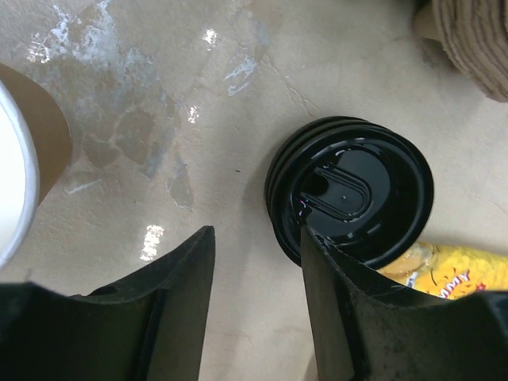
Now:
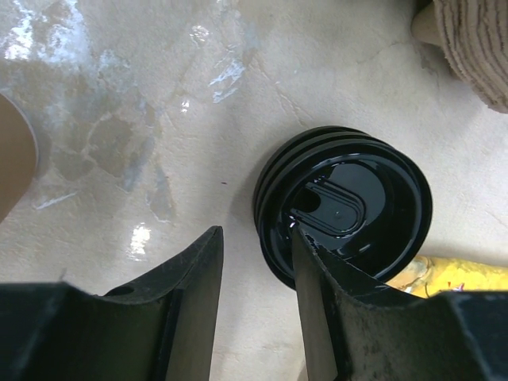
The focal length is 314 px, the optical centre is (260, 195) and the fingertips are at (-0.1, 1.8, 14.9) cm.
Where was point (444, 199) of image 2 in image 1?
[449, 189]
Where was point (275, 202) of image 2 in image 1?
[284, 188]
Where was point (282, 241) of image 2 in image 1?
[293, 225]
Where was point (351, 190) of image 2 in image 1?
[356, 175]
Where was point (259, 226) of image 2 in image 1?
[272, 211]
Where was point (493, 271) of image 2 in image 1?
[498, 258]
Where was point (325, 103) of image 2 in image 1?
[332, 96]
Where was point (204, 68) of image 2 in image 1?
[220, 64]
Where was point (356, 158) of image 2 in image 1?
[361, 143]
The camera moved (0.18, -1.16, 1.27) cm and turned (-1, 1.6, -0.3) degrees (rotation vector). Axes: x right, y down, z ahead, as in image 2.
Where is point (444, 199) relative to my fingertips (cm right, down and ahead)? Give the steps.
Match in image 1: (449, 189)
Lens distortion: small
With the camera's turn undone = (449, 189) rotated by (1, -1.6, 0.3) degrees = (437, 185)
Shift in y = 185 − 199 = -14 px
Pixels from centre = 185 − 195 = -10 px
Depth = (focal length × move down − pixels from centre × move ahead) ÷ shift = (314 × (-1.16) − (-10) × 1.27) ÷ (-14) = (-364.24 − (-12.7)) ÷ (-14) = -351.54 ÷ (-14) = 25.1 cm
Right of the camera ≈ 15.0 cm
Down from the camera ≈ 0.3 cm
From the fingertips = (right, down, depth) − fingertips = (15.0, 0.3, 25.1) − (-0.1, 1.8, 14.9) = (15.1, -1.5, 10.2) cm
Between the fingers? no
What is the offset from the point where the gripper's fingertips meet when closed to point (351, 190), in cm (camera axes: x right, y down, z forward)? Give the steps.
Match in image 1: (356, 175)
Lens distortion: small
With the camera's turn undone = (356, 175) rotated by (1, -1.6, 0.3) degrees = (347, 170)
Shift in y = 170 − 190 = -20 px
Pixels from centre = 170 − 195 = -25 px
Depth = (focal length × move down − pixels from centre × move ahead) ÷ shift = (314 × (-1.16) − (-25) × 1.27) ÷ (-20) = (-364.24 − (-31.75)) ÷ (-20) = -332.49 ÷ (-20) = 16.6 cm
Right of the camera = (x − centre x) × depth ÷ focal length = (351 − 260) × 16.6 ÷ 314 = 4.8 cm
Down from the camera = (y − centre y) × depth ÷ focal length = (190 − 195) × 16.6 ÷ 314 = -0.3 cm
From the fingertips = (right, down, depth) − fingertips = (4.8, -0.3, 16.6) − (-0.1, 1.8, 14.9) = (4.9, -2.1, 1.7) cm
Between the fingers? no
